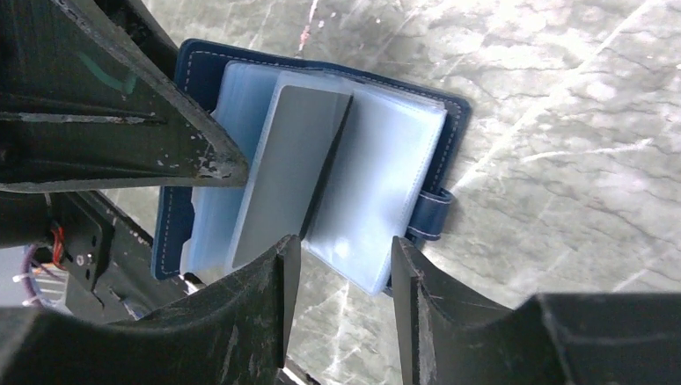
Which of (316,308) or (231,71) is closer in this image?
(231,71)

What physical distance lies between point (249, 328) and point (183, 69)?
0.350ft

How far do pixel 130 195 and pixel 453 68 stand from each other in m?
0.28

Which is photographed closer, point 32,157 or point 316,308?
point 32,157

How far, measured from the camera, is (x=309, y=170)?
0.18 m

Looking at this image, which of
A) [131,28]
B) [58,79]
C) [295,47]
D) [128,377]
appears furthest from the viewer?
[295,47]

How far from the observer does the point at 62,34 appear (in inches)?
4.62

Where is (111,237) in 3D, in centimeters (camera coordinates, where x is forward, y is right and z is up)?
(34.3, -20.1, -4.0)

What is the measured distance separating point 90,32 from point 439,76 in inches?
5.44

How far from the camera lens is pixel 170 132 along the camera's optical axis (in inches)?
5.37

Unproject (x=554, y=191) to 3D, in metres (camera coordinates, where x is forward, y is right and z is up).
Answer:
(0.158, 0.091, 0.001)

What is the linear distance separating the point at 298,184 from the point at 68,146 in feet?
0.29

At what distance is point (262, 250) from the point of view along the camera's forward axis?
0.598 feet

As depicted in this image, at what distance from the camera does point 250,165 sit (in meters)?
0.16

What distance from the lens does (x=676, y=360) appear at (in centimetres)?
2.8

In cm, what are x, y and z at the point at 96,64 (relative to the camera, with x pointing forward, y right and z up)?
(12.3, -7.6, 4.0)

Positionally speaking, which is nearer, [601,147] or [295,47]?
[601,147]

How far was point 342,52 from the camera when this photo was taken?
0.21m

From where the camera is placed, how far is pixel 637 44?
14.0cm

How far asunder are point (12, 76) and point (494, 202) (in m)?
0.18

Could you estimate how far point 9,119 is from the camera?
0.12 meters

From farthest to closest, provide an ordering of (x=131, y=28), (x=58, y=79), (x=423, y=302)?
(x=131, y=28), (x=58, y=79), (x=423, y=302)

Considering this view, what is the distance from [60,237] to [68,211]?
29mm
